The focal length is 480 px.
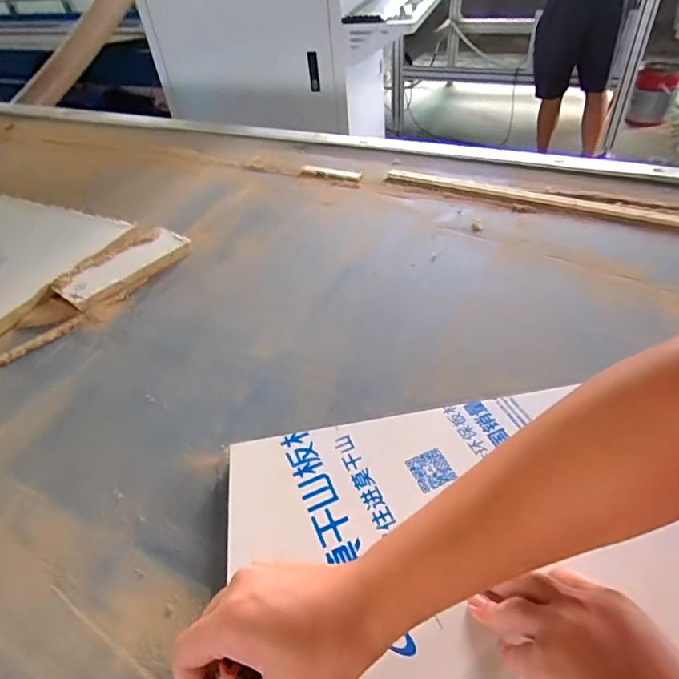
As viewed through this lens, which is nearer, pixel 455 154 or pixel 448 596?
pixel 448 596

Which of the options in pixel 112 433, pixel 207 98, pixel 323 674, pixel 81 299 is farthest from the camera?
pixel 207 98

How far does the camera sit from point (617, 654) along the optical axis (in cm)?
23.5

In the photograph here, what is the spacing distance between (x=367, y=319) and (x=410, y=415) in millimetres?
170

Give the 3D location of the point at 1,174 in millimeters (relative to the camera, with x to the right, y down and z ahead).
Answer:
(-779, -381, 1099)

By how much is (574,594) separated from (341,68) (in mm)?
1846

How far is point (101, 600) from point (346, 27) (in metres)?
1.77

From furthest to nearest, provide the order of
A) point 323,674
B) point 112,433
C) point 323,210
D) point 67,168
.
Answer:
point 67,168 > point 323,210 > point 112,433 > point 323,674

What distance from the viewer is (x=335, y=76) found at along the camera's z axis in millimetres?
1747

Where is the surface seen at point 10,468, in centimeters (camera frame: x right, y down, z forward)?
(-32.5, 12.7, 47.1)

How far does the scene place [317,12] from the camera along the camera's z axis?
1574mm

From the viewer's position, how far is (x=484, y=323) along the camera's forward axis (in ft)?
1.86

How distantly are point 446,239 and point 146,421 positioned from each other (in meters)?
0.48

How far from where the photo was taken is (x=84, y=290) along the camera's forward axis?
66.6 centimetres

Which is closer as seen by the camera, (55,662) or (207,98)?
(55,662)

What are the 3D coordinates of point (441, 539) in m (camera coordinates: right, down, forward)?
(0.057, 0.111, 0.266)

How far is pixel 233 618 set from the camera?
25.9cm

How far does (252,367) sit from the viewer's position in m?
0.55

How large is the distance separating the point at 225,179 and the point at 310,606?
2.785 feet

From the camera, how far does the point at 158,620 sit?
363mm

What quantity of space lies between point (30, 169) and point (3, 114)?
0.45m

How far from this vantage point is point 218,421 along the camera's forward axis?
0.49 meters

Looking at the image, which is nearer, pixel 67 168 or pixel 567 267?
pixel 567 267
